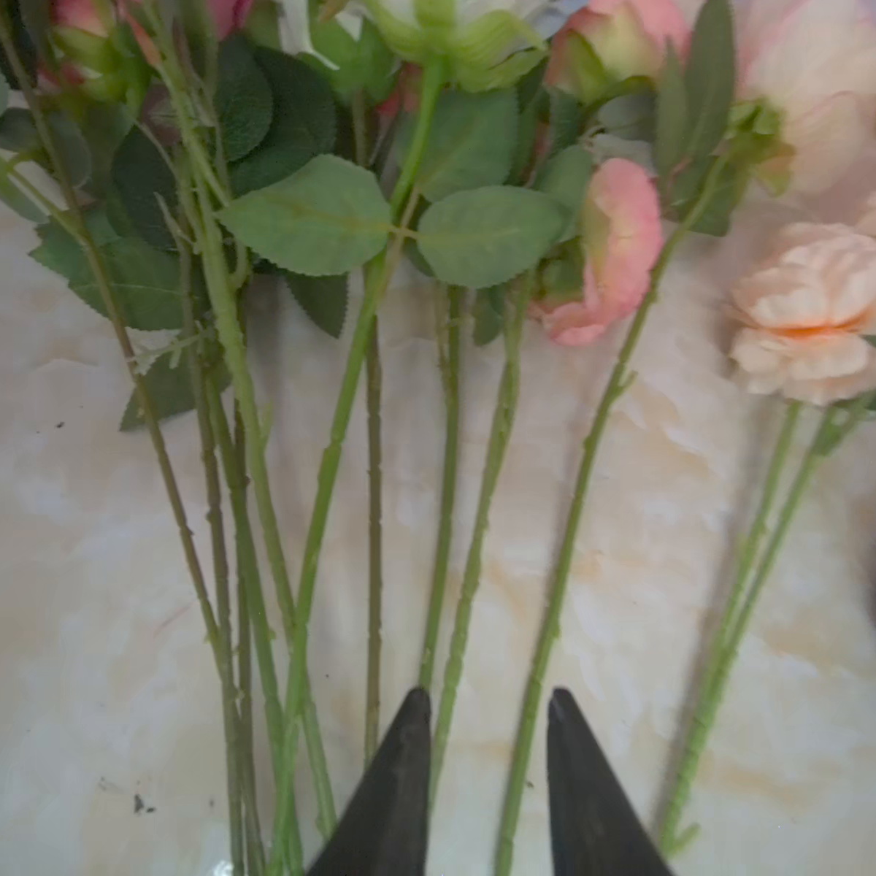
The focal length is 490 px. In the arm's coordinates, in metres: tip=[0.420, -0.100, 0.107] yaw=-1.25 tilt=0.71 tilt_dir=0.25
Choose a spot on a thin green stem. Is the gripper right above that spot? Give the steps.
Thin green stem: pixel (447, 317)
Going straight down, the gripper lands at: (464, 644)
Error right in the image ~ -0.008 m
Error up in the image ~ 0.127 m
Image right, in the arm's axes = (cos(yaw), sin(yaw)) = (cos(-1.25), sin(-1.25)) = (0.315, -0.949)
Image up, in the arm's axes = (-sin(yaw), cos(yaw)) = (0.949, 0.315)
Move = error right * image right + error up * image up = -0.008 * (0.315, -0.949) + 0.127 * (0.949, 0.315) = (0.118, 0.048) m
New position = tip + move = (0.420, -0.100) + (0.118, 0.048) = (0.538, -0.052) m
Distance to move = sqrt(0.118**2 + 0.048**2) = 0.127 m
Lined up (within 0.02 m)? 0.127 >= 0.02, so no
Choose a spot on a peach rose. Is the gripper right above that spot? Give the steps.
Peach rose: pixel (623, 235)
Going straight down, the gripper lands at: (464, 644)
Error right in the image ~ 0.055 m
Error up in the image ~ 0.138 m
Image right, in the arm's axes = (cos(yaw), sin(yaw)) = (cos(-1.25), sin(-1.25)) = (0.315, -0.949)
Image up, in the arm's axes = (-sin(yaw), cos(yaw)) = (0.949, 0.315)
Move = error right * image right + error up * image up = 0.055 * (0.315, -0.949) + 0.138 * (0.949, 0.315) = (0.148, -0.009) m
New position = tip + move = (0.420, -0.100) + (0.148, -0.009) = (0.568, -0.109) m
Distance to move = sqrt(0.148**2 + (-0.009)**2) = 0.148 m
Lined up (within 0.02 m)? 0.148 >= 0.02, so no
